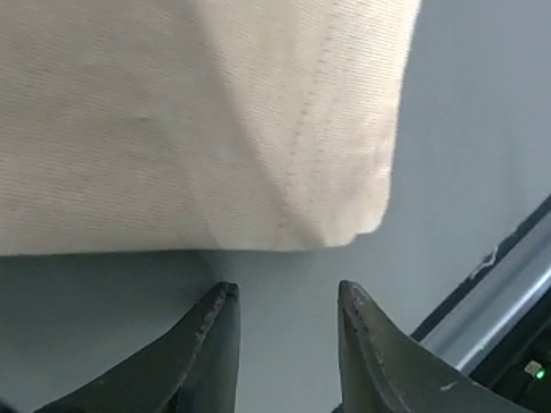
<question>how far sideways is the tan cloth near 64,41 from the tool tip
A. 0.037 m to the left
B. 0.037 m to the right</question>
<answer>A. 0.037 m to the left</answer>
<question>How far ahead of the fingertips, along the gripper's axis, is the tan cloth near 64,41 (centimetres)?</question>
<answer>0.6 cm</answer>
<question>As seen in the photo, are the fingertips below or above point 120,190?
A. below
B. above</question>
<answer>A. below</answer>
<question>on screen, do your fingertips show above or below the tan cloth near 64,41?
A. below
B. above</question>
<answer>A. below</answer>
